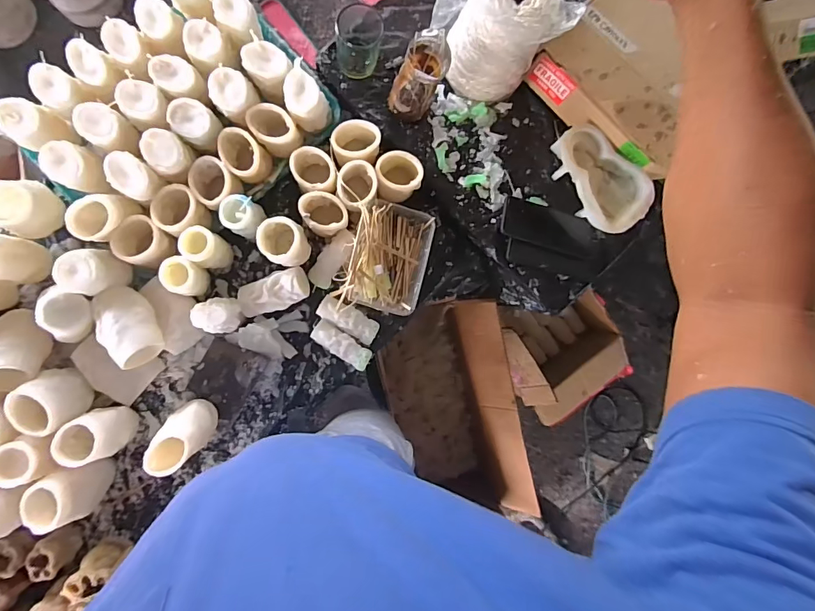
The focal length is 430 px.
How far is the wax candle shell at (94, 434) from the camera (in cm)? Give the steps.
Endpoints: (50, 454), (139, 417)
Actual size ≈ 13.9 cm
Size in pixels = √((139 - 50)² + (454 - 417)²) = 96 px
Distance = focal length · actual size / size in pixels = 430 · 13.9 / 96 = 62.3 cm
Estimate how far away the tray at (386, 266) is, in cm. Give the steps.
Endpoints: (403, 206), (374, 310)
Actual size ≈ 17.1 cm
Size in pixels = √((403 - 374)² + (310 - 206)²) = 108 px
Distance = focal length · actual size / size in pixels = 430 · 17.1 / 108 = 68.1 cm
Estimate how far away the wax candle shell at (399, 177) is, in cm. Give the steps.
Endpoints: (399, 150), (399, 203)
Actual size ≈ 8.8 cm
Size in pixels = 203 - 150 = 53 px
Distance = focal length · actual size / size in pixels = 430 · 8.8 / 53 = 71.4 cm
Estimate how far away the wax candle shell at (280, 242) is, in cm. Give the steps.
Endpoints: (256, 244), (310, 245)
Actual size ≈ 8.6 cm
Size in pixels = √((310 - 256)² + (245 - 244)²) = 54 px
Distance = focal length · actual size / size in pixels = 430 · 8.6 / 54 = 68.5 cm
